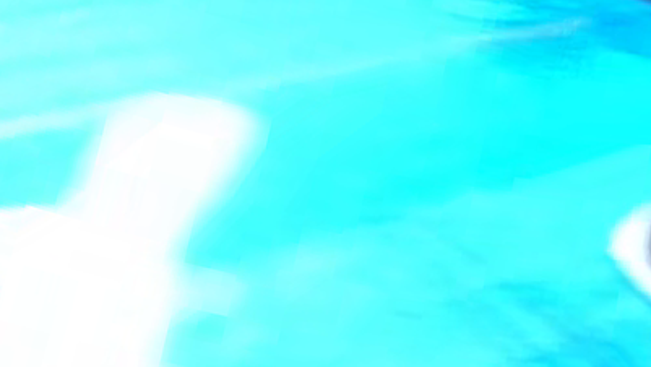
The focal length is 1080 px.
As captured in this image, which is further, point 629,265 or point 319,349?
point 629,265

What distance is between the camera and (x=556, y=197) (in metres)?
1.032

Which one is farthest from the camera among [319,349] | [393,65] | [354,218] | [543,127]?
[393,65]

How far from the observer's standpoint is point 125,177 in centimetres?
67.0

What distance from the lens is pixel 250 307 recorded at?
0.801 m

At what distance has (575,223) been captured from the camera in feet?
3.222

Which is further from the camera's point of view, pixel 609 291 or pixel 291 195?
pixel 291 195

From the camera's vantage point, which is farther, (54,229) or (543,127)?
(543,127)

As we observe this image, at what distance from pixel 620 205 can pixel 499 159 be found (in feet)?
0.466

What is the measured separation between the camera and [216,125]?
0.679 m

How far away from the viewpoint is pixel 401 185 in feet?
3.445

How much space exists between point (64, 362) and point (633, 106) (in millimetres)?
756

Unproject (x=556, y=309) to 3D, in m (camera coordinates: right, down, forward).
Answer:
(0.182, 0.099, 0.850)

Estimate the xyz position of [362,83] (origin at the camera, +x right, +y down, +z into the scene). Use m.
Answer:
(0.042, -0.112, 1.217)

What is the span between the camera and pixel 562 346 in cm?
80.8

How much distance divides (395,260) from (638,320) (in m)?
0.202

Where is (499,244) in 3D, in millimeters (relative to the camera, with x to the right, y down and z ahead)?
(152, 53, 944)

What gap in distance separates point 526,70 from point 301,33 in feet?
0.917

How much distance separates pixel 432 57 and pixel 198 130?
2.151ft

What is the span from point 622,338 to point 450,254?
16.9 cm

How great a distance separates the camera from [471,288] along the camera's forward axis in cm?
87.5

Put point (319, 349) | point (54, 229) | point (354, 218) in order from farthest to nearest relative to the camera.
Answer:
point (354, 218), point (319, 349), point (54, 229)

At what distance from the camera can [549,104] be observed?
119.0cm
